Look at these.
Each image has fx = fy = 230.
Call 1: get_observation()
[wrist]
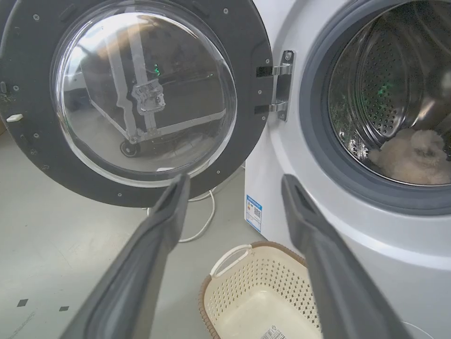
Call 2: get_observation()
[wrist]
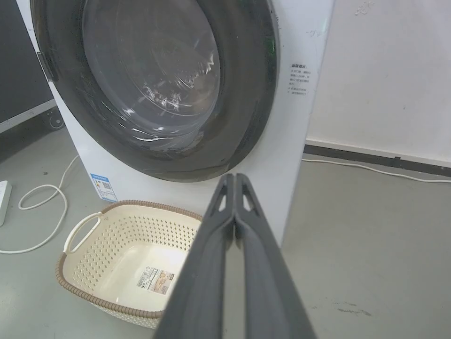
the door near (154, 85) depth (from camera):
50 centimetres
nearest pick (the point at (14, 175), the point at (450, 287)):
the point at (450, 287)
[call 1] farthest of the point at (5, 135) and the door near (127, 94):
the point at (5, 135)
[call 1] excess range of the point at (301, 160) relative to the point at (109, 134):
14 centimetres
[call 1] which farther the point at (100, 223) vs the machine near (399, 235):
the point at (100, 223)
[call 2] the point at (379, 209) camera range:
76 centimetres
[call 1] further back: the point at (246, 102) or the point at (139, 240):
the point at (246, 102)
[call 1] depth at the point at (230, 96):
37 centimetres
